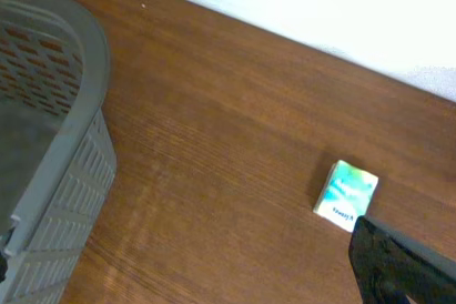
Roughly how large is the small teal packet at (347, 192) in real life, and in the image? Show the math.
Actual size ≈ 7.7 cm
Endpoints: (334, 222), (358, 168)
Size in the image = sqrt((358 - 334)^2 + (222 - 168)^2) = 59 px
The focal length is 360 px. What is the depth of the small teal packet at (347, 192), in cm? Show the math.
Depth = focal length * actual size / size in the image = 360 * 7.7 / 59 = 47.0 cm
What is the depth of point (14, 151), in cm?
51.4
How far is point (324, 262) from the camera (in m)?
0.45
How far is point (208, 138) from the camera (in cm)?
52.4
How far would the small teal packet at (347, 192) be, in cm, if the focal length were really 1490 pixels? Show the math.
Depth = focal length * actual size / size in the image = 1490 * 7.7 / 59 = 194.5 cm
